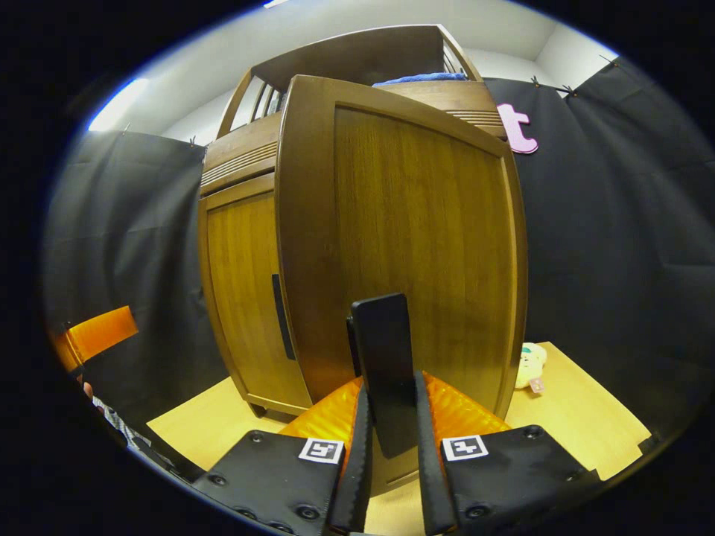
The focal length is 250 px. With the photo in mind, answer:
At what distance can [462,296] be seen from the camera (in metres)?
0.197

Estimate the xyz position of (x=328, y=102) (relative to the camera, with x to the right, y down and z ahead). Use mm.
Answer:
(-25, -127, 123)

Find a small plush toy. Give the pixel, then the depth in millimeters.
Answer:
(530, 365), 484 millimeters

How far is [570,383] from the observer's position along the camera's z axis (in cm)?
38.8

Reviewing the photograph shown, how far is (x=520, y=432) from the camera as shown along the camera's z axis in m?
0.049

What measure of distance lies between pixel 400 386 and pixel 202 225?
463 millimetres

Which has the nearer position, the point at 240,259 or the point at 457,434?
the point at 457,434

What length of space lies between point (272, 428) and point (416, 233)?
0.627 metres

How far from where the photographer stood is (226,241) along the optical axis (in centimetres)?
37.5

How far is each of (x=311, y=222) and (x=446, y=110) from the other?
297mm

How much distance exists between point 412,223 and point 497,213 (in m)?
0.122

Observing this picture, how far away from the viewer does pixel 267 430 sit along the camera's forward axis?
0.438 meters

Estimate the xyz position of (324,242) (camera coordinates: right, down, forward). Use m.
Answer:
(-0.019, -0.016, 0.132)

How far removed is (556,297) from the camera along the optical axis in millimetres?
668

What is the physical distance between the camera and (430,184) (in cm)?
17.2

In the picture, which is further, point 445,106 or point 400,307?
point 445,106

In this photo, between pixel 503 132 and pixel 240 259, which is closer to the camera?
pixel 503 132

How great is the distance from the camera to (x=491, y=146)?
0.206 metres
